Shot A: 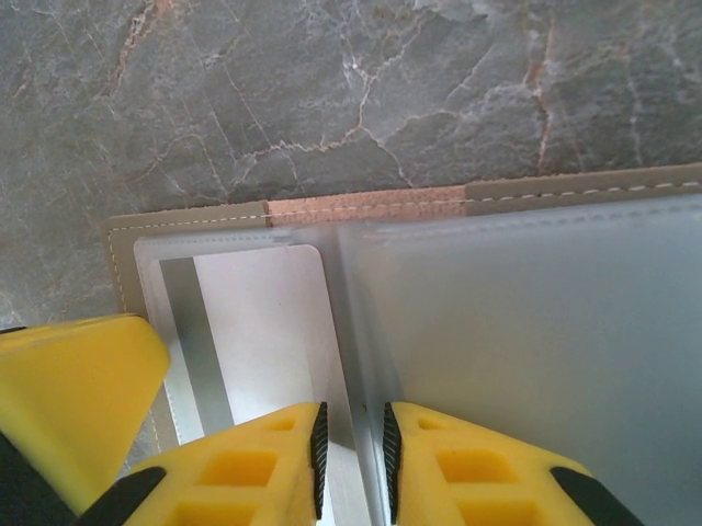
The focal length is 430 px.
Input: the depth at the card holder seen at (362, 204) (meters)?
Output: 0.088m.
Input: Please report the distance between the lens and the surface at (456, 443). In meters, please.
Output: 0.071m.
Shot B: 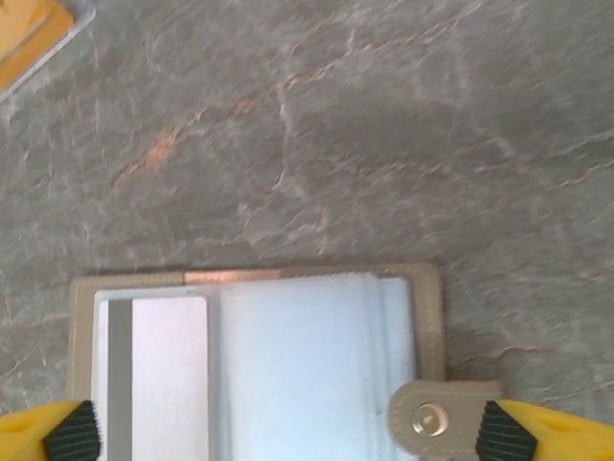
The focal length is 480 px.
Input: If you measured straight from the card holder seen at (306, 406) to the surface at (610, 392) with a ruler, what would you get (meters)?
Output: 0.098m.
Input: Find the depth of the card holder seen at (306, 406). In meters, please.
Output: 0.171m.
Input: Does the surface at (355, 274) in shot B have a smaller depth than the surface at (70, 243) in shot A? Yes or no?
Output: No.
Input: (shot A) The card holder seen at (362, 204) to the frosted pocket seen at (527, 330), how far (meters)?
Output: 0.039m.
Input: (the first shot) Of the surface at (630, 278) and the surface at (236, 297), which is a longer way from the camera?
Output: The surface at (236, 297).
